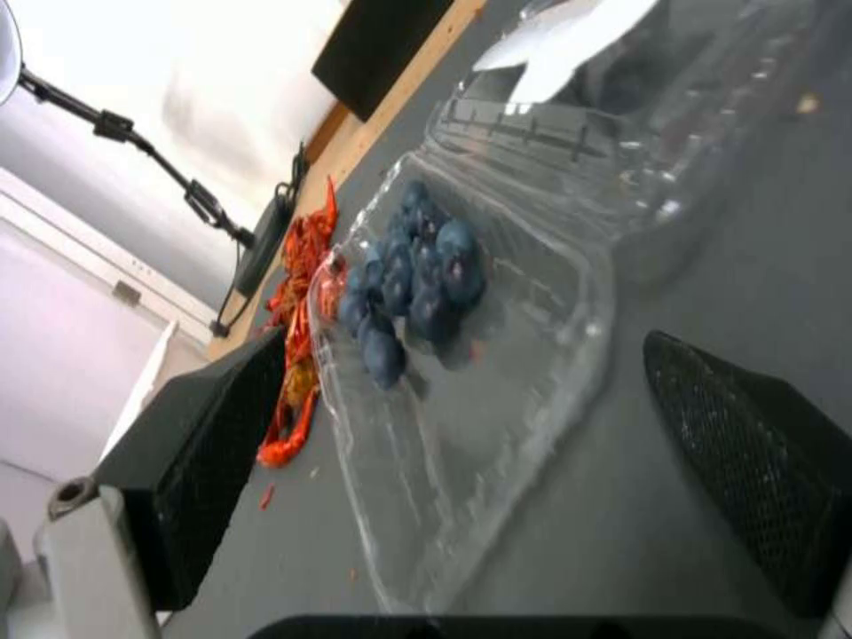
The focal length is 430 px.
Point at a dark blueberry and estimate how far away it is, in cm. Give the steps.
Pixel: (382, 349)
Edge pixels: (367, 366), (403, 347)
Size in the image = √((403 - 367)² + (366 - 347)²) = 41 px
Real size ≈ 2.1 cm
Distance from the camera = focal length · real size / size in the image = 430 · 2.1 / 41 = 22.0 cm
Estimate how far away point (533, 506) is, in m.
0.142
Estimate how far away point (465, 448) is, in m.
0.177
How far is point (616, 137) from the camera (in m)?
0.179
